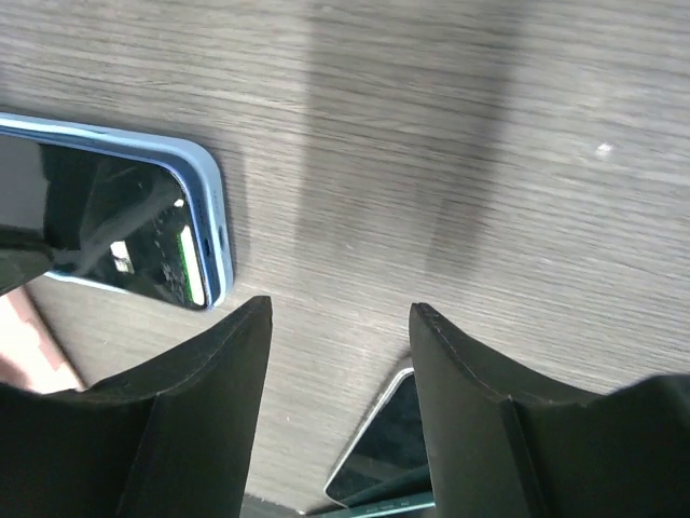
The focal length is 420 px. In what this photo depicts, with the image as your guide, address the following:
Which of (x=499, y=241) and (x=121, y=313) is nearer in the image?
(x=499, y=241)

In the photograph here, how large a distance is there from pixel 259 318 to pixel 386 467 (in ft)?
0.486

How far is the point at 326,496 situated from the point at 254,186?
0.222 meters

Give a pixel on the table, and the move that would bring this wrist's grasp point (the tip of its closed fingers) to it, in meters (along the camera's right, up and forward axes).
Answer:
(453, 162), offset (0.038, 0.050, -0.011)

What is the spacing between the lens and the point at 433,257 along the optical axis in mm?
160

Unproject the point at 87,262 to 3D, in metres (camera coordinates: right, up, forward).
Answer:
(-0.115, -0.002, 0.186)

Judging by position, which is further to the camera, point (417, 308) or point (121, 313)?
point (121, 313)

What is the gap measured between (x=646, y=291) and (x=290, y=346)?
0.490 feet

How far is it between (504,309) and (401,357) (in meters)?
0.053

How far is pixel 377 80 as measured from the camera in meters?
0.130

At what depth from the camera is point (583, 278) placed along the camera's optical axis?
15.0 centimetres

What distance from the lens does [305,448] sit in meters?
0.254

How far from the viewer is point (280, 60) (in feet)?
0.441

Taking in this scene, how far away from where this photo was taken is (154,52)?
0.143m

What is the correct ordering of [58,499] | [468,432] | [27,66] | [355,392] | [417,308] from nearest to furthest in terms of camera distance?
[58,499] < [468,432] < [417,308] < [27,66] < [355,392]

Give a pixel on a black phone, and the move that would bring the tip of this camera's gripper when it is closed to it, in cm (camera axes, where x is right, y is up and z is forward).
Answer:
(383, 453), offset (2.2, -8.6, 7.4)

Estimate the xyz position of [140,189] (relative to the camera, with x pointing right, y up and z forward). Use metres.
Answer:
(-0.076, 0.026, 0.155)

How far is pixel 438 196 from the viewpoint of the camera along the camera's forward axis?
0.481 ft

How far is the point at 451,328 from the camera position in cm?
11.3
